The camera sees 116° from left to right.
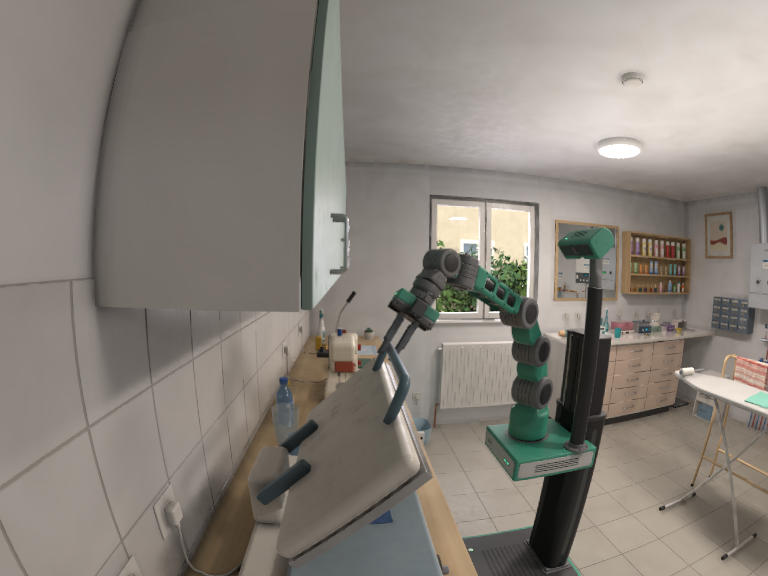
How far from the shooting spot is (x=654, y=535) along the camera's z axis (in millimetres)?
1479

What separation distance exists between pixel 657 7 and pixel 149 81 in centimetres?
145.6

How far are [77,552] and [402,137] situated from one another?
8.887ft

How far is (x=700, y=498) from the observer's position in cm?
166.6

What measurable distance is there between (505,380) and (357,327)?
1.478m

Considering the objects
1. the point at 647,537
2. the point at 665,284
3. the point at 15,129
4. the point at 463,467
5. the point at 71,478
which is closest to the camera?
the point at 15,129

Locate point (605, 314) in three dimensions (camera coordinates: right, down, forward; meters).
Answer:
(2.355, 0.282, 3.542)

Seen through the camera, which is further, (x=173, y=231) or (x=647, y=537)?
(x=647, y=537)

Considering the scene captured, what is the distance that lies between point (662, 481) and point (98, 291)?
10.658 ft

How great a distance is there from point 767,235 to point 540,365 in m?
3.434

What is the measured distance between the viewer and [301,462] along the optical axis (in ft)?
2.171

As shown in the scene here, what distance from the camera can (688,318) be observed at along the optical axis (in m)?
3.574

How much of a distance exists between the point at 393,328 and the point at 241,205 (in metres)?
0.510

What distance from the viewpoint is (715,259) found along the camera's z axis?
3.136 m

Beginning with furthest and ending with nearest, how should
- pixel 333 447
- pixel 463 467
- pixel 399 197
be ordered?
1. pixel 399 197
2. pixel 463 467
3. pixel 333 447

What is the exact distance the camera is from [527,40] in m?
1.193

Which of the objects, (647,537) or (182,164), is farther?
(647,537)

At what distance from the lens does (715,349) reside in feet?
10.155

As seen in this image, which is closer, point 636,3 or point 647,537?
point 636,3

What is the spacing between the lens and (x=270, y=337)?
1.642 m

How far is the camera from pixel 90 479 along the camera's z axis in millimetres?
355

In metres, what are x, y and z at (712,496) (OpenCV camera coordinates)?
(2.298, 1.458, 1.637)

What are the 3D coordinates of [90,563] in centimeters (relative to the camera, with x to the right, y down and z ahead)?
(-39.3, 36.9, 29.9)
